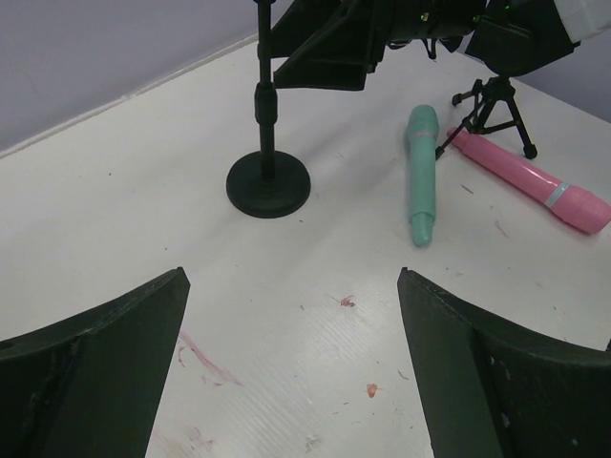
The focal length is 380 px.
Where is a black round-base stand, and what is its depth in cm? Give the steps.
Position in the image: (260, 197)
Endpoints: (226, 185), (309, 185)
Span in the image = 309 - 226 = 83 px
True span ≈ 10.7 cm
Distance = focal length × true span / span in the image = 380 × 10.7 / 83 = 49.0 cm
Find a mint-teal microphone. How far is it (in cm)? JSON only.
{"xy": [423, 128], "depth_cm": 52.5}
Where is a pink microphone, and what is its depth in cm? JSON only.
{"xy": [574, 204], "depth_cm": 46.1}
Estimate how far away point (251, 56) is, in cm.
67.8
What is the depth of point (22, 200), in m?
0.461
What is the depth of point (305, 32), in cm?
35.6
